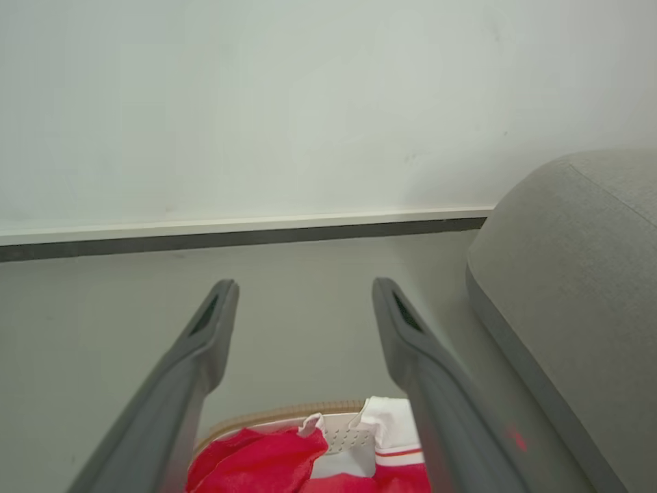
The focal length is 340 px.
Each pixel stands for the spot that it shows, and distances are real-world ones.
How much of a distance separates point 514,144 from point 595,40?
0.210 m

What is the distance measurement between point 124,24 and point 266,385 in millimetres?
528

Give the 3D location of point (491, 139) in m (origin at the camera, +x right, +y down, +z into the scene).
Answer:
(0.328, -0.217, 0.707)

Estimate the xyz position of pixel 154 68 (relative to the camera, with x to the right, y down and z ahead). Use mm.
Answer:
(-241, -248, 444)

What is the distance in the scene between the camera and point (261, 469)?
0.310 metres

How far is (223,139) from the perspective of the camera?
54.1cm

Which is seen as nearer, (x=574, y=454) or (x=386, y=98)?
(x=574, y=454)

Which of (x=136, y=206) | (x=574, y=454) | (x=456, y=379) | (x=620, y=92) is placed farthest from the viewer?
(x=620, y=92)

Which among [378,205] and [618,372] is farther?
[378,205]

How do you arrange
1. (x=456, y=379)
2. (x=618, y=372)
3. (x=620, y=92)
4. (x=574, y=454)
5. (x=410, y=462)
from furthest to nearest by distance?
(x=620, y=92) → (x=574, y=454) → (x=618, y=372) → (x=410, y=462) → (x=456, y=379)

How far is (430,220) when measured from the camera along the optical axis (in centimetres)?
81.8

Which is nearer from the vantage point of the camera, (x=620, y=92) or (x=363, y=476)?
(x=363, y=476)

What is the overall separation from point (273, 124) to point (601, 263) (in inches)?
19.16

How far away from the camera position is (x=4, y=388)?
400 millimetres

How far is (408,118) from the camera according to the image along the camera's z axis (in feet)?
2.029

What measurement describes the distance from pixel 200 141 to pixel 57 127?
205 mm

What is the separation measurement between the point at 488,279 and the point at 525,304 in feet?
0.239

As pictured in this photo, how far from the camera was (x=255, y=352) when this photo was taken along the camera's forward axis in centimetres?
52.1

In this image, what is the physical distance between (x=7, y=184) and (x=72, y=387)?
0.341m

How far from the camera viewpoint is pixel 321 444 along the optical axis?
1.076ft

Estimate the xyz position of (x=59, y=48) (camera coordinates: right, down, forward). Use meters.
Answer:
(-0.346, -0.257, 0.394)

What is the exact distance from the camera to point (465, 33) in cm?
54.7

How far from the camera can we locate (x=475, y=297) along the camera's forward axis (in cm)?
59.6
